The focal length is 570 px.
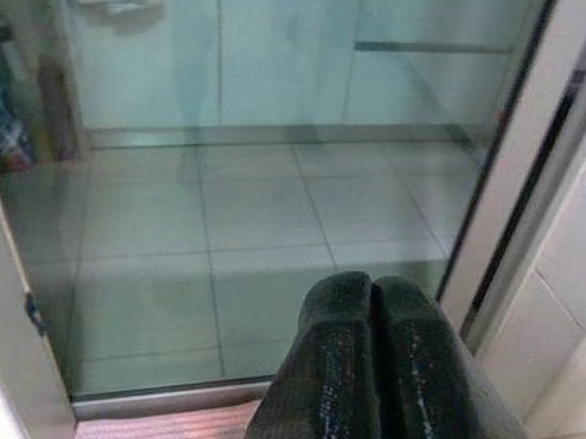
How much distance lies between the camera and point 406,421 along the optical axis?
0.194ft

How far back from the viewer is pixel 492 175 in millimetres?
648

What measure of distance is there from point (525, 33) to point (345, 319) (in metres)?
0.578

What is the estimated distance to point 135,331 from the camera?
84.1cm

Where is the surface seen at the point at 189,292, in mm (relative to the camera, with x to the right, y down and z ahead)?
(-154, 109, 839)

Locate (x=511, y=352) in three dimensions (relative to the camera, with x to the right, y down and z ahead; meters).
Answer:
(0.320, 0.195, 0.799)

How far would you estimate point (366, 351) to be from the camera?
67 millimetres

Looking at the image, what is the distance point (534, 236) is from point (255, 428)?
73.5 centimetres

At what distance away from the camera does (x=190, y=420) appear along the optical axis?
0.811 m

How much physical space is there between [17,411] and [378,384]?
582mm

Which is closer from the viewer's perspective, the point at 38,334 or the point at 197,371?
the point at 38,334

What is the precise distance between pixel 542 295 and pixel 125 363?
23.72 inches

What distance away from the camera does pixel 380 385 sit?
6.6cm

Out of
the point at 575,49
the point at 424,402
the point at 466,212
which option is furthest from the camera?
the point at 466,212

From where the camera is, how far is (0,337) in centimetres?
50.6

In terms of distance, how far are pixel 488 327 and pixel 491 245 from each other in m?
0.175

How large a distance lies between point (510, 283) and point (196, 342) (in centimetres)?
47.5

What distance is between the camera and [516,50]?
0.584 metres

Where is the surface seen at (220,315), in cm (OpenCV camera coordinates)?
(-10.9, 14.6, 85.7)

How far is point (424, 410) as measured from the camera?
0.059m

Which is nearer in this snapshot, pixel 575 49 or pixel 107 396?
pixel 575 49

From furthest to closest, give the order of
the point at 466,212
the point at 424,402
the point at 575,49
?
the point at 466,212, the point at 575,49, the point at 424,402

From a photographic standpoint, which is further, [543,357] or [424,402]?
[543,357]
